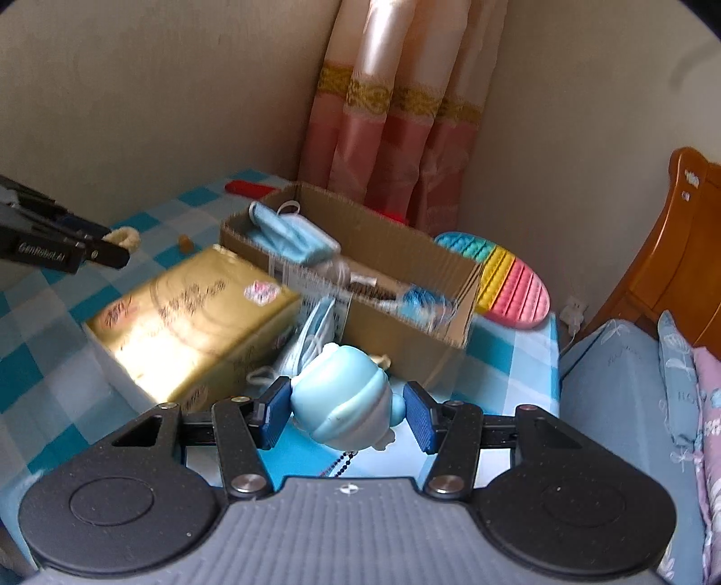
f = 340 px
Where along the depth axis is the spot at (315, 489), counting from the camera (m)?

The spot at (315, 489) sits about 0.060 m away.

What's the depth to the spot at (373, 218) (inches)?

I'd estimate 13.5 in.

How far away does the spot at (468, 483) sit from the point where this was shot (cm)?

Somewhere near 6.1 cm.

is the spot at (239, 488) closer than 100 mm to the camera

yes

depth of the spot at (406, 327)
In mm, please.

About 241 mm.

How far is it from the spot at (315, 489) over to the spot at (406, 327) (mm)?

Roughly 188 mm.

